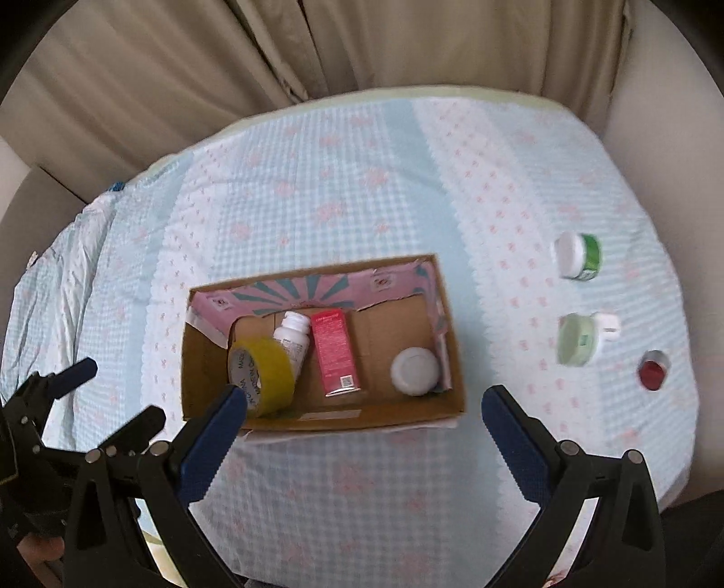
If the white-lidded jar at <416, 371> and the white bottle at <293, 339> were packed into a tray keeping their left-to-right order from the photo, which end would the white-lidded jar at <416, 371> go in, right or left?
Answer: right
Within the frame, could more equal-width items be lined up side by side to the left of the green-banded jar at <578, 256> than to its right?
Answer: yes
Suppose the lens faces north horizontally: is the green-banded jar at <578, 256> more to the west or east of the image centre?
Answer: east
Two claims: the yellow tape roll is to the left of the white-lidded jar at <416, 371>, or the yellow tape roll is to the right of the white-lidded jar at <416, 371>, from the camera's view. Which direction appears in the false claim: right or left?
Answer: right
